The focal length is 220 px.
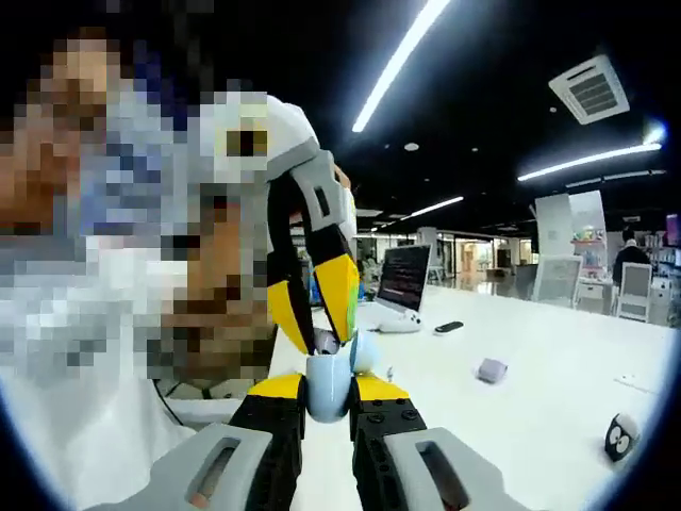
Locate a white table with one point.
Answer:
[511,426]

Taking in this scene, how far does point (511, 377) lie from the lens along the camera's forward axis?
0.273 m

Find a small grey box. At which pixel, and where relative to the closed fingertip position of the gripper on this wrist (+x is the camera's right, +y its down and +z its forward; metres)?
[491,369], offset (0.263, 0.118, 0.159)

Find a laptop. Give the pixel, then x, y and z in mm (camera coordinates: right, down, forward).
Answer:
[402, 285], at (258, 59, 787)

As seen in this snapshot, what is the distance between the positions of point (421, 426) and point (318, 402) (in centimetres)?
4.9

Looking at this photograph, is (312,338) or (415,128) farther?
(415,128)

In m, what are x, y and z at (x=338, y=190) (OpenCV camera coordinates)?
(0.005, -0.051, 0.137)

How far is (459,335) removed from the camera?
52.9 centimetres

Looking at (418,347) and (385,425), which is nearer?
(385,425)

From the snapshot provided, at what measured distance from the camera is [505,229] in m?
4.661

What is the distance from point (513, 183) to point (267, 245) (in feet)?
15.728

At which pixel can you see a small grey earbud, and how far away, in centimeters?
[325,343], 12.0 centimeters

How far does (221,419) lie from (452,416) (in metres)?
0.390

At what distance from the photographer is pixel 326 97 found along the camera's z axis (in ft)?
6.623

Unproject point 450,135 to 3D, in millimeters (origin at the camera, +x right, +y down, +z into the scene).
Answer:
(1603, -1800, 2321)

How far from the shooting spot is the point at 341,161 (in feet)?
11.628

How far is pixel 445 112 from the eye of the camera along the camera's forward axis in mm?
1892

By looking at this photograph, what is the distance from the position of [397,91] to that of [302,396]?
2.657 m

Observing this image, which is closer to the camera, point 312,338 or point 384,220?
point 312,338

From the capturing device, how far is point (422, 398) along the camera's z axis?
0.924 feet

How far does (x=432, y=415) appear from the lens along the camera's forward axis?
237 millimetres
